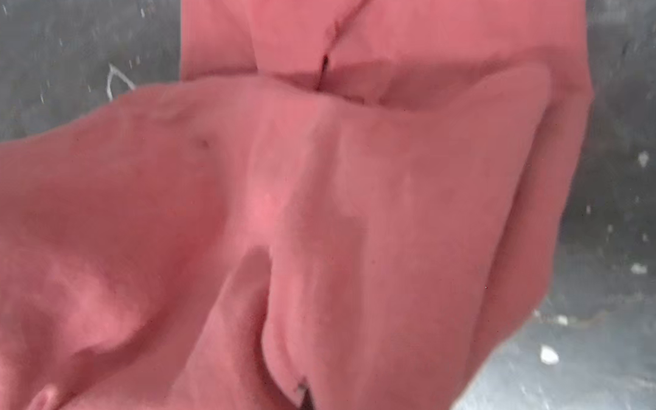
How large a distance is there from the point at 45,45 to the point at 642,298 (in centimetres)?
44.6

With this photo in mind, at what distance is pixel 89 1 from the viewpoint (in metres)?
0.331

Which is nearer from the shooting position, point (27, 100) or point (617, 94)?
point (617, 94)

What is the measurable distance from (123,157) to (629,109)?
0.773 feet

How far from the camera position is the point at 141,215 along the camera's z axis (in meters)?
0.171

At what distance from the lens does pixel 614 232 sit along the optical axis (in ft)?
0.619

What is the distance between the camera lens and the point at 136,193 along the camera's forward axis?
17.5cm

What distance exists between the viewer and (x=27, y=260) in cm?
13.9

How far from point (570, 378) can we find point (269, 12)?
0.796 ft

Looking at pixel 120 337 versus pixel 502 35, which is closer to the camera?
pixel 120 337

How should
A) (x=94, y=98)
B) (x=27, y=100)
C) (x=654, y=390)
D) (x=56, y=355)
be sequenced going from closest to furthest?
(x=56, y=355) → (x=654, y=390) → (x=94, y=98) → (x=27, y=100)

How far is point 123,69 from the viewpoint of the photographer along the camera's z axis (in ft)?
1.025

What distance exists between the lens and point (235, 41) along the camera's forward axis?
0.263 metres

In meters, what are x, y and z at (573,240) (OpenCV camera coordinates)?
(0.119, 0.016, 0.195)

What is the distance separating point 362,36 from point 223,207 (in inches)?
4.65

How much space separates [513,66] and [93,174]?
0.197 meters

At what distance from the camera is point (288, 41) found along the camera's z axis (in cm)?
23.6

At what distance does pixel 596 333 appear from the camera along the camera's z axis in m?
0.190

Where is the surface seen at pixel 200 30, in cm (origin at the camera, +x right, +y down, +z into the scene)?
(-8.6, -11.1, 27.3)

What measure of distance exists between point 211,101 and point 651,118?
0.219 m

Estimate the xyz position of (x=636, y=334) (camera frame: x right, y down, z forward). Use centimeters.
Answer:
(14.0, 5.4, 18.4)

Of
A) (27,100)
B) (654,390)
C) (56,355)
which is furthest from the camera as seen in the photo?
(27,100)
